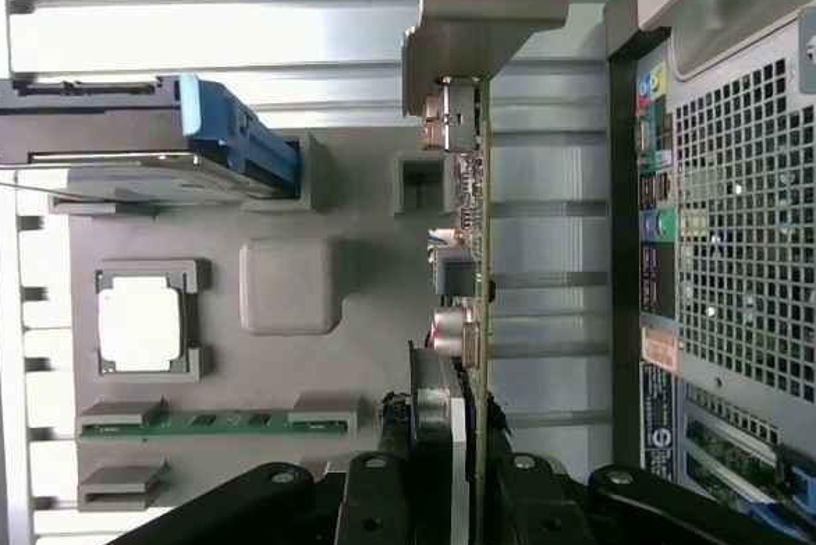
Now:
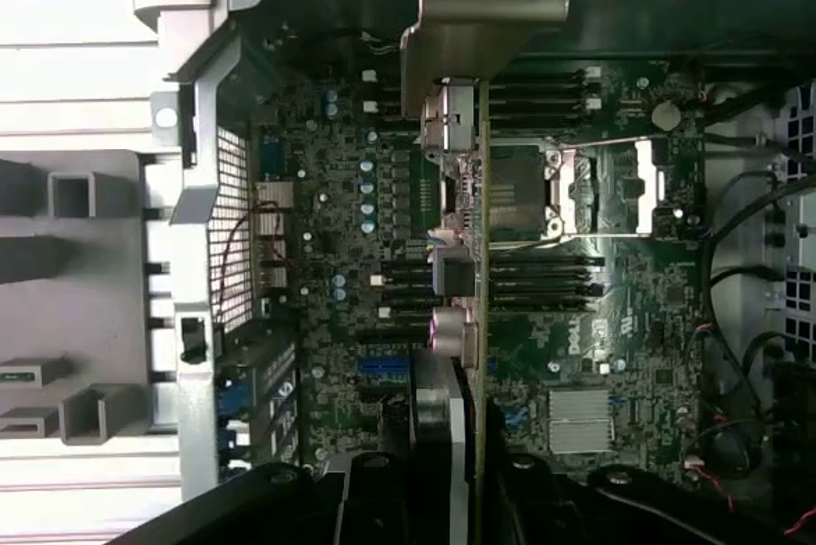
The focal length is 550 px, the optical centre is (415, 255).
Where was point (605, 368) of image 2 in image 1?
out of view
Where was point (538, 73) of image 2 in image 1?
out of view
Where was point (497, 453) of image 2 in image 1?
on the gripper
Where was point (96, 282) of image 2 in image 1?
[407, 299]
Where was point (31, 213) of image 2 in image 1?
[326, 210]
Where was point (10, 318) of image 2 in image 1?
[292, 347]
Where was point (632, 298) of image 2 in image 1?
out of view
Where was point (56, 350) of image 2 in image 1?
[351, 389]
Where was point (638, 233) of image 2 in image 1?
out of view
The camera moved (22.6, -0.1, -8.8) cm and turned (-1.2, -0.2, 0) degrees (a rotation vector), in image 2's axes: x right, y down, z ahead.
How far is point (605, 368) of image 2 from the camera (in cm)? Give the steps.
In image 1: out of view, so can't triangulate
Depth ≈ 38.0 cm
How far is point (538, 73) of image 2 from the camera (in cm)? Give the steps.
In image 1: out of view, so can't triangulate
Depth ≈ 36.9 cm
